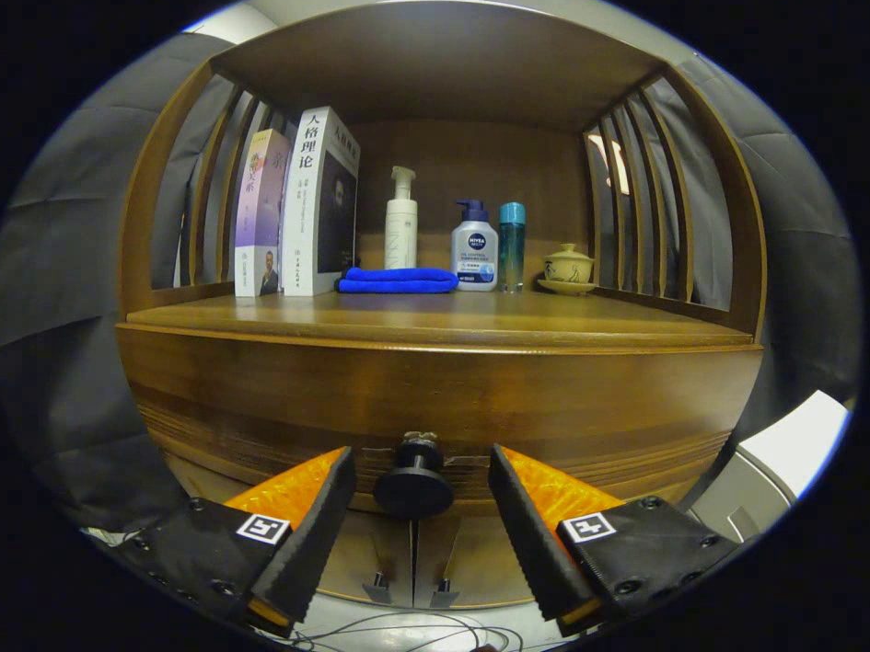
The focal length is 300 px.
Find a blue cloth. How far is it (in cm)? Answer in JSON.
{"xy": [401, 280], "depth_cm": 32.8}
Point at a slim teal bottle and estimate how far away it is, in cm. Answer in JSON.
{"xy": [512, 232], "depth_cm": 36.5}
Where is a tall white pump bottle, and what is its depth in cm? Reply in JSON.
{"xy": [401, 207], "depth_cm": 35.7}
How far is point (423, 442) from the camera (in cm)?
14.5
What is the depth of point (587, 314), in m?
0.22
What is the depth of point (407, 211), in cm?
36.0
